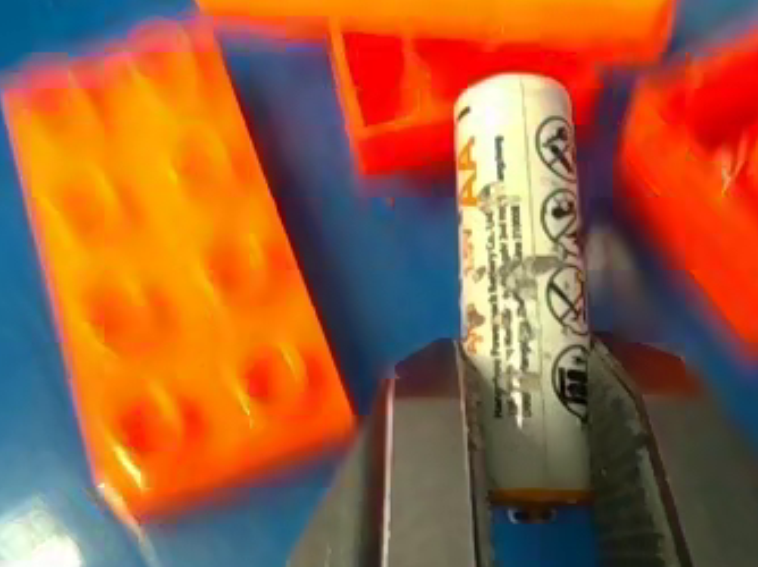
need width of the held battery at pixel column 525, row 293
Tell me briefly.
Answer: Roughly 1.4 cm.
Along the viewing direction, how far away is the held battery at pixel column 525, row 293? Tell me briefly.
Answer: 9.8 cm from the camera.
